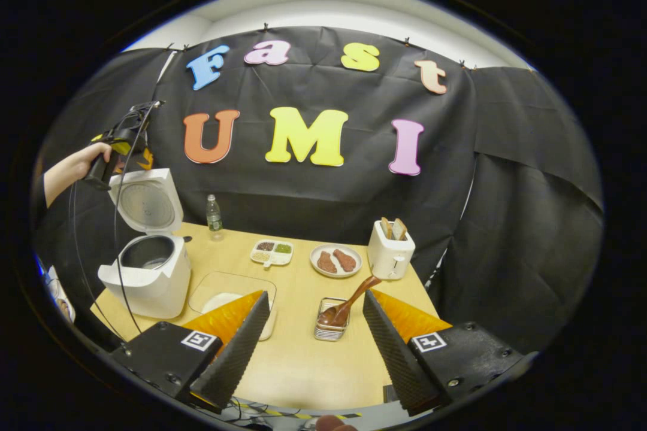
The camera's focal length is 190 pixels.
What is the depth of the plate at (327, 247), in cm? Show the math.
Actual span ≈ 20.5 cm
Edges: (310, 260), (361, 260)
Apparent span = 361 − 310 = 51 px
Depth = focal length × actual span ÷ apparent span = 190 × 20.5 ÷ 51 = 76.4 cm
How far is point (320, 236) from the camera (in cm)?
98.8
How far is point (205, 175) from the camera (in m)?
0.841
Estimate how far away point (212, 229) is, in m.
0.743
